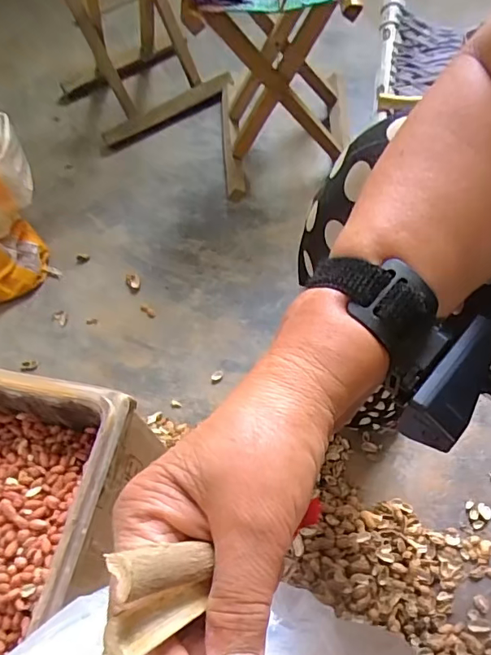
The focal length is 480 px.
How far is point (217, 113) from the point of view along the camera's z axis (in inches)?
47.25

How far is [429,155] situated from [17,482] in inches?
18.86

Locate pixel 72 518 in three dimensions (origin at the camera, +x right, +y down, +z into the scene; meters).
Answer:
(-0.151, 0.176, 0.435)

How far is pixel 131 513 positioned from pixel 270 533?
0.050 metres

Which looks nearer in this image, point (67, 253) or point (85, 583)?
point (85, 583)

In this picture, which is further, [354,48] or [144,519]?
[354,48]

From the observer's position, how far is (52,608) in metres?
0.403

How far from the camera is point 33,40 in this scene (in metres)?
1.507

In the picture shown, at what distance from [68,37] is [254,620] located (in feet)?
5.263

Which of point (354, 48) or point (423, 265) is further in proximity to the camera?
point (354, 48)

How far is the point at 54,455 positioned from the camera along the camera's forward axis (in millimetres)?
532

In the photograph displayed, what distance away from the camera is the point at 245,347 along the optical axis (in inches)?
33.27

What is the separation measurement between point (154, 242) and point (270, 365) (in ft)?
2.798

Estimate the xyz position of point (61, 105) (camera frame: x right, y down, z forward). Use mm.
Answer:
(-405, -485, 1289)

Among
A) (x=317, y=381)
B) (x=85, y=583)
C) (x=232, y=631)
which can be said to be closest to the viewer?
(x=232, y=631)

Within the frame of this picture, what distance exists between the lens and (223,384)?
814mm

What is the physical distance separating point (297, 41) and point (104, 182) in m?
0.466

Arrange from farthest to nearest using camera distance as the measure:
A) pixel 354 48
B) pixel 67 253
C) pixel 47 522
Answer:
pixel 354 48
pixel 67 253
pixel 47 522

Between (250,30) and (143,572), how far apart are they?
106.9 centimetres

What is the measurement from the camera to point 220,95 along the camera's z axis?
1189mm

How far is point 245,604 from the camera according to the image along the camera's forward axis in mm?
151

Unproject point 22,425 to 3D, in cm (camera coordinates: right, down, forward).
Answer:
(-24.1, 11.6, 56.4)

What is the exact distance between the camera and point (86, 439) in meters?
0.549
